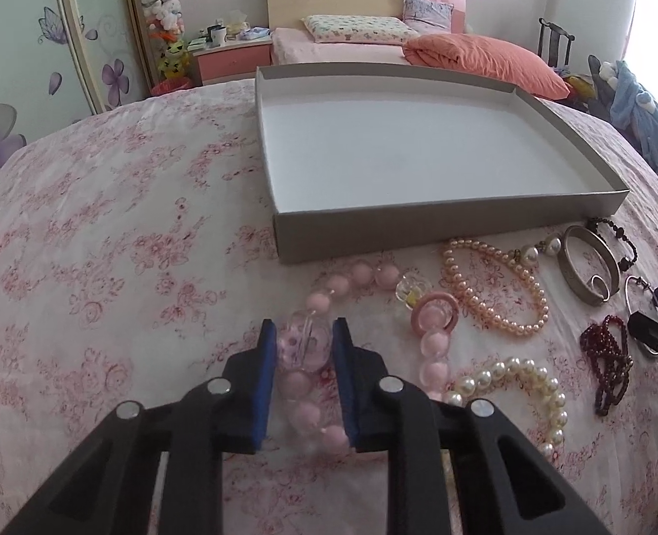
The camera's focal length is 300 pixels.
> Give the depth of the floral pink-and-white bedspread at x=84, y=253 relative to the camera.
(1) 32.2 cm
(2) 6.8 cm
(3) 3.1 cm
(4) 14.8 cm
(4) 14.8 cm
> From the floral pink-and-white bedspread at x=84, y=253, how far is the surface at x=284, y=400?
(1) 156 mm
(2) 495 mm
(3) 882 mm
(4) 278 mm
(1) 156 mm
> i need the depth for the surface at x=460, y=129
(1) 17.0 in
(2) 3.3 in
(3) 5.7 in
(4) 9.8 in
(4) 9.8 in
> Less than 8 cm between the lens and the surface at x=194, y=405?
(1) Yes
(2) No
(1) Yes
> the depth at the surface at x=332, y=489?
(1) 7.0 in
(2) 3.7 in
(2) 3.7 in
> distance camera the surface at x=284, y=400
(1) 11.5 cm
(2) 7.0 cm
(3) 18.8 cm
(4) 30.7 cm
(1) 11.5 cm
